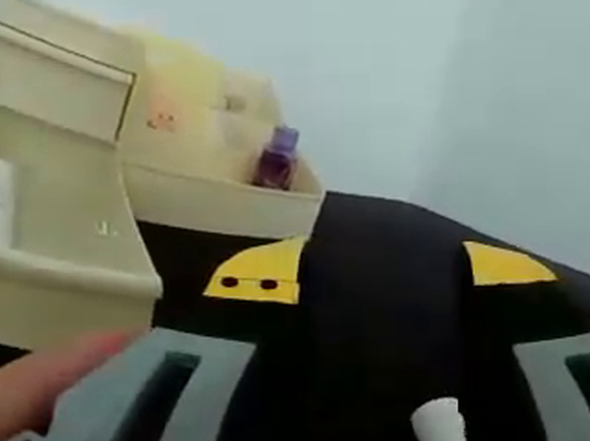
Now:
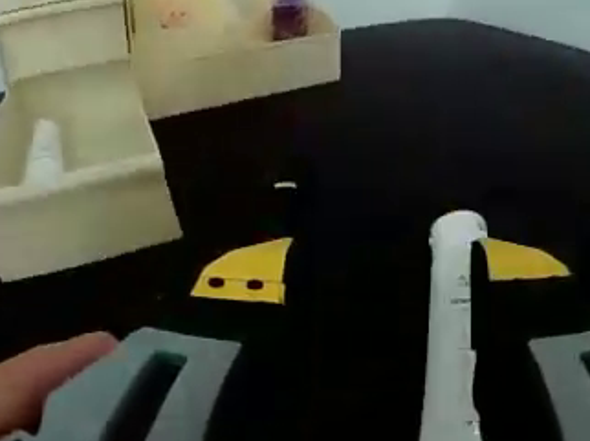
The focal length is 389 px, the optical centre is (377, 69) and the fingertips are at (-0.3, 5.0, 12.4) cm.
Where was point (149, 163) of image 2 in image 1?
[126, 283]
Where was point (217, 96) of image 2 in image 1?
[184, 218]
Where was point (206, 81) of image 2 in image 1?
[179, 200]
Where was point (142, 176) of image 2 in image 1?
[105, 292]
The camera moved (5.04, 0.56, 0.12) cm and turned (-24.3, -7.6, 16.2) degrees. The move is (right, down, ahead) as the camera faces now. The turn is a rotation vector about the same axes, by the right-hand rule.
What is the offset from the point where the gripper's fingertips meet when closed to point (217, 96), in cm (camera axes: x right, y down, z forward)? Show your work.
Same point in image 1: (184, 218)
Lens distortion: too large to triangulate
Depth: about 34.7 cm
Right of the camera: about -15.2 cm
Down from the camera: about 2.6 cm
From the fingertips = (right, down, depth) - fingertips = (-15.2, 2.6, 34.7) - (-0.3, 5.0, 12.4) = (-14.9, -2.4, 22.3) cm
Between the fingers? no
